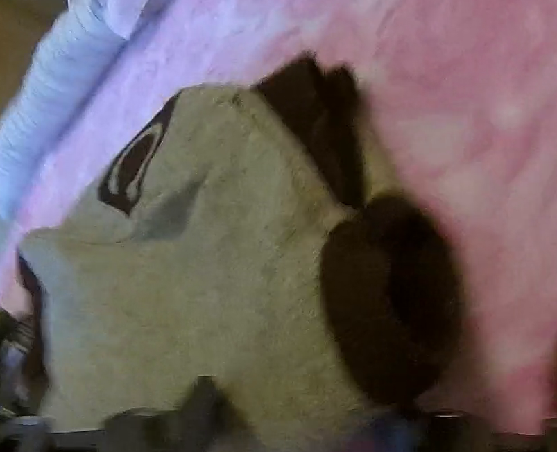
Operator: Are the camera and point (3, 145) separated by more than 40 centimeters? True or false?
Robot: true
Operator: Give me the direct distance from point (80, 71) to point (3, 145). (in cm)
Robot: 28.5 centimeters
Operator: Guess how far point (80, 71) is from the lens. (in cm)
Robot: 76.3 centimeters
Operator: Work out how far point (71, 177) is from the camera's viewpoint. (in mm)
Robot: 654 millimeters
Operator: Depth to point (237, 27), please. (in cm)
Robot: 36.5 centimeters
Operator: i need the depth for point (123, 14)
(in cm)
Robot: 66.9 centimeters
